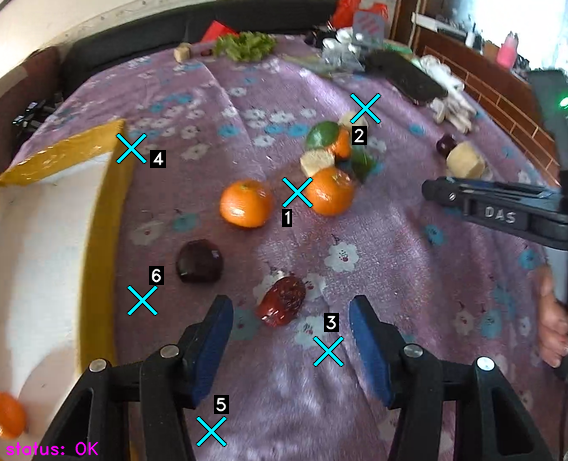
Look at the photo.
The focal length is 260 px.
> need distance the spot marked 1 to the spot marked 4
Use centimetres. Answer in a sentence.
The spot marked 4 lies at a distance from the spot marked 1 of about 17.4 cm.
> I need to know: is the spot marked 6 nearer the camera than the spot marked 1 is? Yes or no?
Yes
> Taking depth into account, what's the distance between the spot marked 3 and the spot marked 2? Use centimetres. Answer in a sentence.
distance from the spot marked 3 to the spot marked 2 is roughly 27.4 cm
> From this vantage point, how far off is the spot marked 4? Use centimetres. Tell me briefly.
The spot marked 4 is at a depth of 21.9 cm.
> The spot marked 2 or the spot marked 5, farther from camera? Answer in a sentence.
Given the spot marked 2 and the spot marked 5, the farther one from the lens is the spot marked 2.
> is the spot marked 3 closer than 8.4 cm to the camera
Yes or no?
No
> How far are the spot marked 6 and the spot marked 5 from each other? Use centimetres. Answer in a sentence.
The vector from the spot marked 6 to the spot marked 5 has a length of 9.2 cm.
